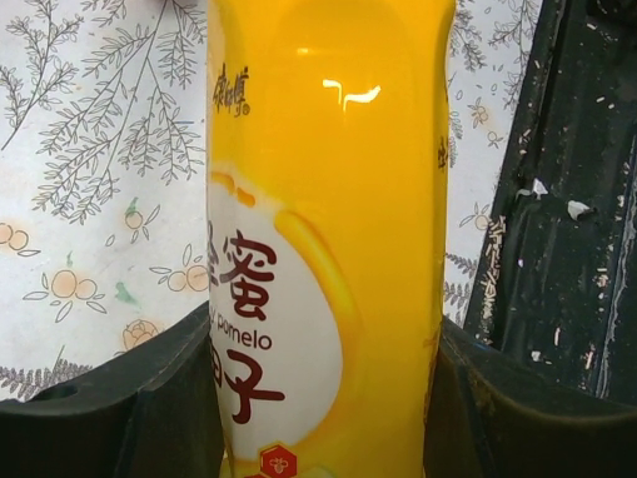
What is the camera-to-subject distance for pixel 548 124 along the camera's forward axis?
299 mm

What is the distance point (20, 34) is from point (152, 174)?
95 mm

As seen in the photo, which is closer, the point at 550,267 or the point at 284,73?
the point at 284,73

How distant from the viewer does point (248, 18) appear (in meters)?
0.074

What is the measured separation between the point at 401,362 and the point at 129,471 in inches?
1.84

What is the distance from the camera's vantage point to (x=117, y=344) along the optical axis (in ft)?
0.752

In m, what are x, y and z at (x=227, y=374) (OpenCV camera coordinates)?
(-0.017, 0.025, 0.092)

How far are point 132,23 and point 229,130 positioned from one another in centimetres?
21.5

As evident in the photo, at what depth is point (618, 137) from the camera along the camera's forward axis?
0.993 ft

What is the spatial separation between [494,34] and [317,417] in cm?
28.1

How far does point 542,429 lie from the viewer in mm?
53

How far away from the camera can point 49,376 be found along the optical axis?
222mm

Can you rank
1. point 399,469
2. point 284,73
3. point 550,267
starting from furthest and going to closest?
1. point 550,267
2. point 399,469
3. point 284,73

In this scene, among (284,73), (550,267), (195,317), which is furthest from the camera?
(550,267)

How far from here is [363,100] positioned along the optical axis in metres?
0.074

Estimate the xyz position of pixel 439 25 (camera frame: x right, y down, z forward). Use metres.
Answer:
(0.019, -0.034, 0.078)

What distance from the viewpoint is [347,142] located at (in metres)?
0.075

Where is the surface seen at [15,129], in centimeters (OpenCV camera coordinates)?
(-14.5, -5.2, 23.6)

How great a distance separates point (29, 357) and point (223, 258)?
0.605ft

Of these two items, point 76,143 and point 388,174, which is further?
point 76,143

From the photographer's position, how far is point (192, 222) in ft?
0.802

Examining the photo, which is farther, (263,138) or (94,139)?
(94,139)

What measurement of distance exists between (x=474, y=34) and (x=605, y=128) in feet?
0.333
